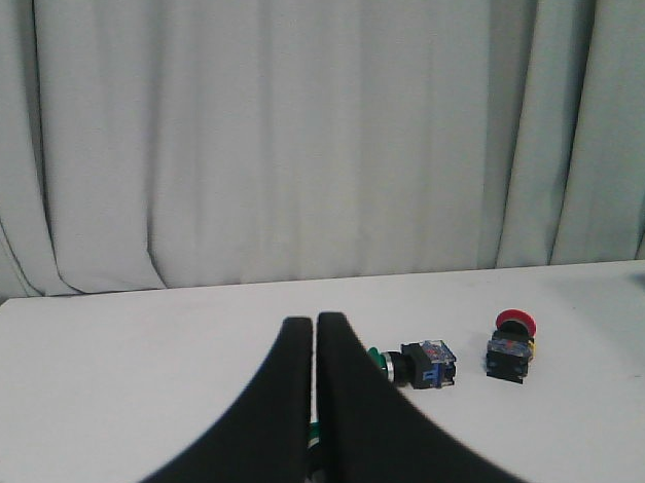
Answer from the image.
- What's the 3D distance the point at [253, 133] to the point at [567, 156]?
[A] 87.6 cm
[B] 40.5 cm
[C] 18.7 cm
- B
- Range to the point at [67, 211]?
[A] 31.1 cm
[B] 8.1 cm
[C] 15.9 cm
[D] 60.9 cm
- D
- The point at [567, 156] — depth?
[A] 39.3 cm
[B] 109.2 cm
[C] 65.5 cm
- C
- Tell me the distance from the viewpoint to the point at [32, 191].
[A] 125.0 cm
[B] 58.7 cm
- B
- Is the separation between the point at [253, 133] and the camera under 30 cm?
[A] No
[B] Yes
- A
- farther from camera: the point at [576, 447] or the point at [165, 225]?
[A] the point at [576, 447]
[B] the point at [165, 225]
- B
